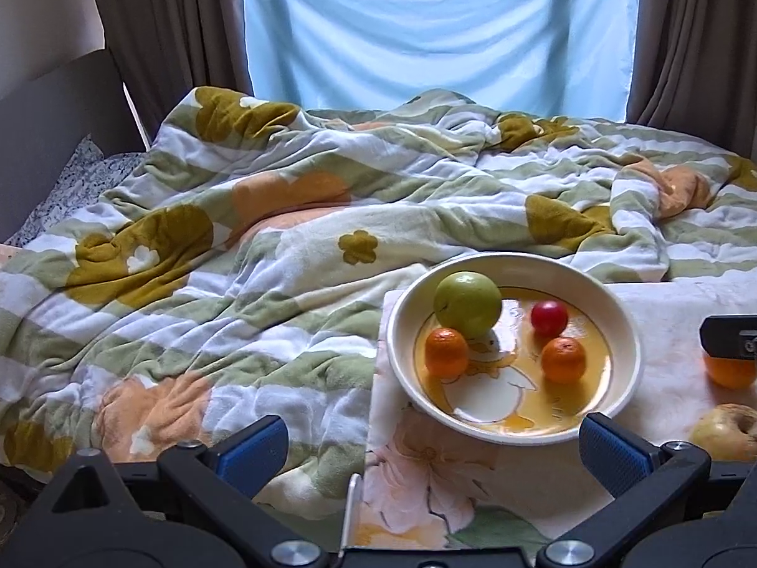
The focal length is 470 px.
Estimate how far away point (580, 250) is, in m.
0.725
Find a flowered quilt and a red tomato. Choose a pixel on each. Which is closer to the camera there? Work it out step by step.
Flowered quilt: at (219, 290), depth ≈ 74.2 cm
Red tomato: at (548, 318), depth ≈ 36.1 cm
Depths: 36.1 < 74.2
Closer to the camera: red tomato
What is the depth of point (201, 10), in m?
1.006
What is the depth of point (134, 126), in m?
1.203
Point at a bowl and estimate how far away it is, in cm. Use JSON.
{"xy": [607, 388], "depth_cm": 33.0}
